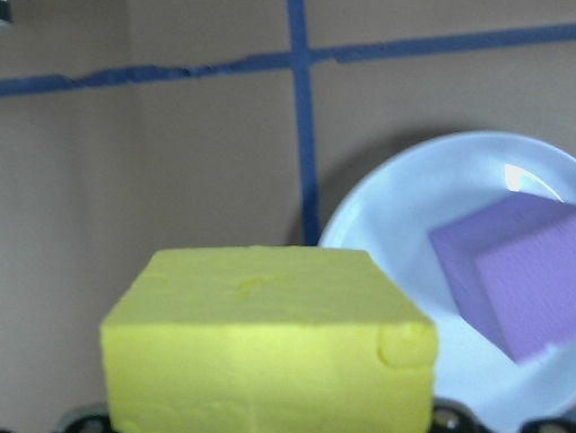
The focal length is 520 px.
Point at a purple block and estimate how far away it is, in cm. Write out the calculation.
Position in the image: (508, 257)
Edge pixels: (495, 204), (552, 343)
Apparent span = sqrt((552 - 495)**2 + (343 - 204)**2) = 150 px
Real span ~ 7.7 cm
Distance from the camera = focal length * real span / apparent span = 520 * 7.7 / 150 = 26.7 cm
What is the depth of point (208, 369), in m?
0.10
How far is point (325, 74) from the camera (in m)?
0.30
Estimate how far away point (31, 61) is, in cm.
29.8
